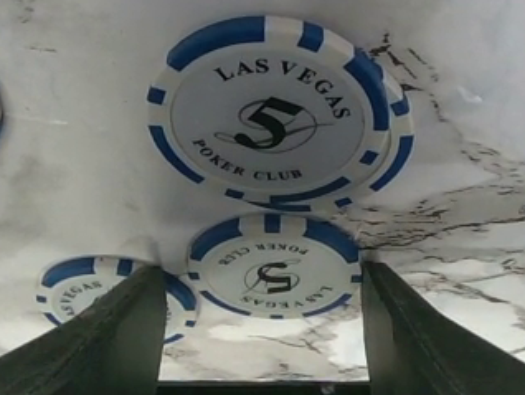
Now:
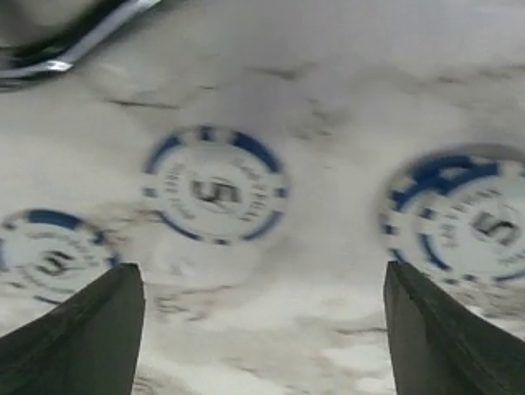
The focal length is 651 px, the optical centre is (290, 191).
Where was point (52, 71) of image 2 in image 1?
out of view
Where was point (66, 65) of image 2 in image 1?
out of view
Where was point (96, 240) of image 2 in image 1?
out of view
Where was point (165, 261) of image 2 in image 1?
out of view
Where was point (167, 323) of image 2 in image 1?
out of view
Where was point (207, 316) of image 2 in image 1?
out of view
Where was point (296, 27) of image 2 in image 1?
out of view
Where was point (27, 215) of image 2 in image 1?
out of view
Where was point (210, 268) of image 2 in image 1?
out of view
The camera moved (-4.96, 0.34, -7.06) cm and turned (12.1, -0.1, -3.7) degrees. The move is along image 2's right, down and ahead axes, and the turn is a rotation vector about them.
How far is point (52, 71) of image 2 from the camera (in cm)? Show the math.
Same point in image 1: out of view, so can't triangulate
Depth by eye ≈ 15.4 cm
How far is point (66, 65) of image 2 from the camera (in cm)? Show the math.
Same point in image 1: out of view, so can't triangulate
Depth by eye ≈ 15.4 cm
